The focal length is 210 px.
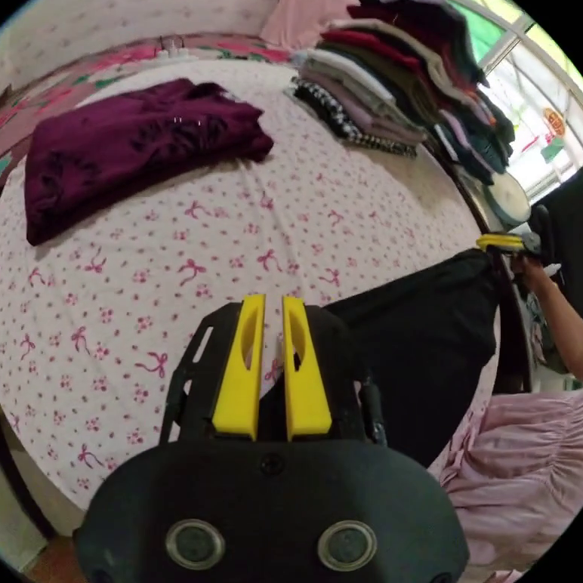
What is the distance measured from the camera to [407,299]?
1.252 feet

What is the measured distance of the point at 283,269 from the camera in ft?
1.044

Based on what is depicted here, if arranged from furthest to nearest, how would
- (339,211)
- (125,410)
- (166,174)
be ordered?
(339,211) > (166,174) > (125,410)

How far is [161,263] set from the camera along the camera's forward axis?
25.7cm

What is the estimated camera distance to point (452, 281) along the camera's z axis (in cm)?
47.3

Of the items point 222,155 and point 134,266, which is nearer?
point 134,266

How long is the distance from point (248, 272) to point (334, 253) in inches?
6.19

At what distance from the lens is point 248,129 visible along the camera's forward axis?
0.322 m

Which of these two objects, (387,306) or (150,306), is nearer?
(150,306)

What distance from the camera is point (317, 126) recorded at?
1.639ft

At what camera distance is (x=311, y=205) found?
0.382m

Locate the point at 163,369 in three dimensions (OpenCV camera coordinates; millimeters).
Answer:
(-155, 95, 219)

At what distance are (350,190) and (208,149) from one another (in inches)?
12.11

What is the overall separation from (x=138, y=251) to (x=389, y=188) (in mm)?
591

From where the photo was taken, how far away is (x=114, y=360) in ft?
0.648

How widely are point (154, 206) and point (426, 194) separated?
30.27 inches

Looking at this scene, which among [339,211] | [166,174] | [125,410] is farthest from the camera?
[339,211]

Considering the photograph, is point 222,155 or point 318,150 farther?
point 318,150

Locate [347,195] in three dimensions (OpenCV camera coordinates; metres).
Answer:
(0.122, -0.206, 0.429)

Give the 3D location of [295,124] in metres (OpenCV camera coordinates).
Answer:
(0.019, -0.446, 0.469)

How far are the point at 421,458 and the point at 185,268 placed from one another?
532 millimetres

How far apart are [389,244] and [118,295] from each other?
496mm

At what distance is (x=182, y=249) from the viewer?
27.3cm
